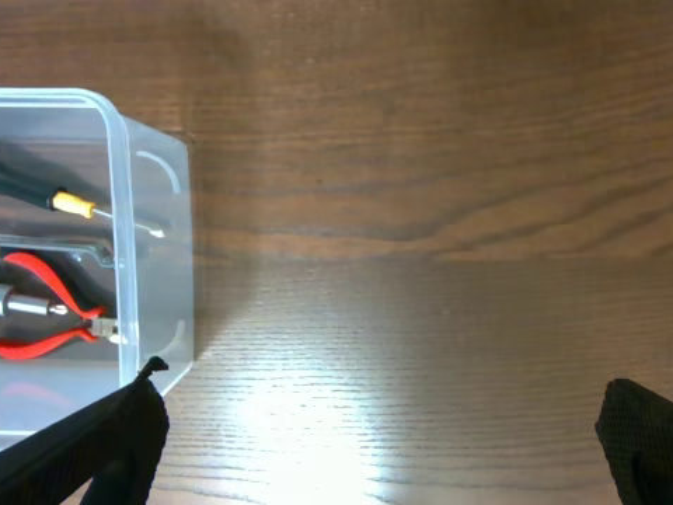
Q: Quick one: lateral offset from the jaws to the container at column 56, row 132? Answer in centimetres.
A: left by 23 cm
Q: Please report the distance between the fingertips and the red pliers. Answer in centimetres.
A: 30 cm
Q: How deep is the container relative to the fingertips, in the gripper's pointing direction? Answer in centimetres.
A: 25 cm
